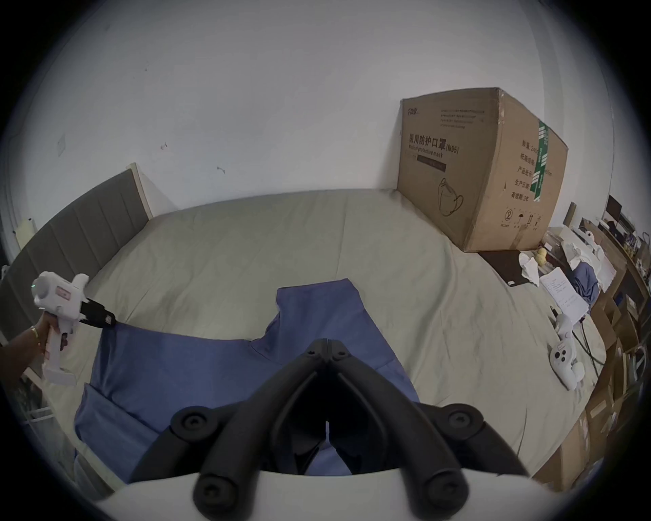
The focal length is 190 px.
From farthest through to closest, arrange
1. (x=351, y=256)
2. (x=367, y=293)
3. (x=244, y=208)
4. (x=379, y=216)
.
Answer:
(x=244, y=208)
(x=379, y=216)
(x=351, y=256)
(x=367, y=293)

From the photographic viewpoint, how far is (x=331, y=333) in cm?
30.6

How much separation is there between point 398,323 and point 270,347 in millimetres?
224

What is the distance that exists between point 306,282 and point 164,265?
468mm

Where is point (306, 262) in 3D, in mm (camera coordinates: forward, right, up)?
(464, -45, -3)

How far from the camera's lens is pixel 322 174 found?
91.6 centimetres

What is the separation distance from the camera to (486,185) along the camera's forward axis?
1.206 feet

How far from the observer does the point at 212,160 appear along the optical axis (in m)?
0.796

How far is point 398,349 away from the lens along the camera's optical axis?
0.277 metres

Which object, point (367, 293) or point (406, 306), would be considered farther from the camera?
point (367, 293)

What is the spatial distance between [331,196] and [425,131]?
501 millimetres

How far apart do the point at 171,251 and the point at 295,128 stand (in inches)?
29.37

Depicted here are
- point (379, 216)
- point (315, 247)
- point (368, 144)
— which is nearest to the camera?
point (315, 247)

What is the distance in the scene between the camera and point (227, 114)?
66.8cm

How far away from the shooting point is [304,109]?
27.95 inches

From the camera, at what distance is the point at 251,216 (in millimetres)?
705

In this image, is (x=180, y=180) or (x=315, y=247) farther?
(x=180, y=180)

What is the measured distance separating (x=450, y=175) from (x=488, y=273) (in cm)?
33.6

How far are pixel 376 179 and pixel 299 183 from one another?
16.08 inches

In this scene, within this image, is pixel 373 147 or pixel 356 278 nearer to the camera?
pixel 356 278

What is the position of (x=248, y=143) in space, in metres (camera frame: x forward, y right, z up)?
(0.778, -0.371, 0.569)

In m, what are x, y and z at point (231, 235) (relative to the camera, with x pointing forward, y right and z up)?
(0.587, -0.310, 0.083)

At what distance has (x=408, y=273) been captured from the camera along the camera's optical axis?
0.422 m
